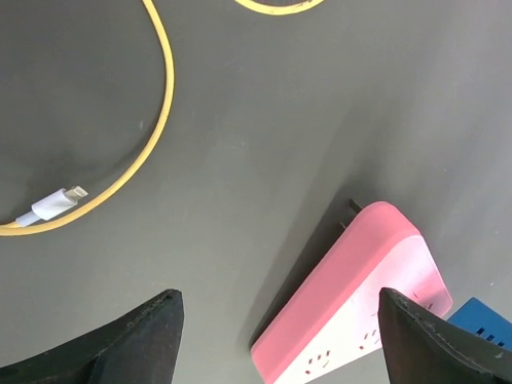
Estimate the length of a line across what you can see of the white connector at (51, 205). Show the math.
Physical size ≈ 3.0 cm
Opposite edges: (18, 223), (83, 189)
Apparent size = √((83 − 18)² + (223 − 189)²) = 73 px
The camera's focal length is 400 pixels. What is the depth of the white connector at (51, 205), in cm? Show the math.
Depth = focal length × physical size / apparent size = 400 × 3.0 / 73 = 16.4 cm
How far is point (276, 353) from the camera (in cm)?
24.5
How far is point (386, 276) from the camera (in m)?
0.218
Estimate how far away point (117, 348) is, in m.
0.092
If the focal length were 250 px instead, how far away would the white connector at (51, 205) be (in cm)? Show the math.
Depth = focal length × physical size / apparent size = 250 × 3.0 / 73 = 10.3 cm
